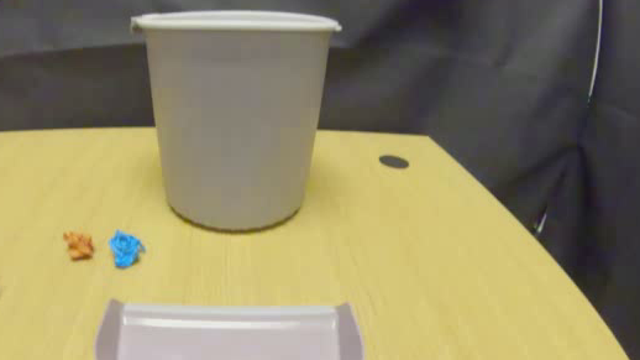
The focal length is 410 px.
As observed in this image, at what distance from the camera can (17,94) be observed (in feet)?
2.157

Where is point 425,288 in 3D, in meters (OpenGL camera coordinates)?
(0.113, -0.122, -0.386)

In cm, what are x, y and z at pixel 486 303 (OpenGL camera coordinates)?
(18.1, -13.8, -37.1)

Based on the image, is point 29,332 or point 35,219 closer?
point 29,332

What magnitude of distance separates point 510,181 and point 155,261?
87.2 cm

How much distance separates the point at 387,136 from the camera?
765 mm

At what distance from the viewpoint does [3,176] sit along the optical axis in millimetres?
452

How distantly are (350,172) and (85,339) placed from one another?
444 mm

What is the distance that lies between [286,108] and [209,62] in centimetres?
8.6

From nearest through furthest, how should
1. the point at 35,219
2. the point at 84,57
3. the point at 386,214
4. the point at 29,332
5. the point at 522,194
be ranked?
the point at 29,332 → the point at 35,219 → the point at 386,214 → the point at 84,57 → the point at 522,194

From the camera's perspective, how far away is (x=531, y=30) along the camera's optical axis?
75.1cm

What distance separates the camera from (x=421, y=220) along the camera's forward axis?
505 millimetres

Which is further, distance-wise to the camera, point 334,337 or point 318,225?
point 318,225

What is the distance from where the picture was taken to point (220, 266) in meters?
0.375

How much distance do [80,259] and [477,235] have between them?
0.472 metres

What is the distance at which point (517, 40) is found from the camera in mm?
761

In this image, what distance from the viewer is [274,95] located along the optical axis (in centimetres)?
34.9

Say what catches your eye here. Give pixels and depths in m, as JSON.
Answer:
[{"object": "bin", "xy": [237, 124], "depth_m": 0.351}]
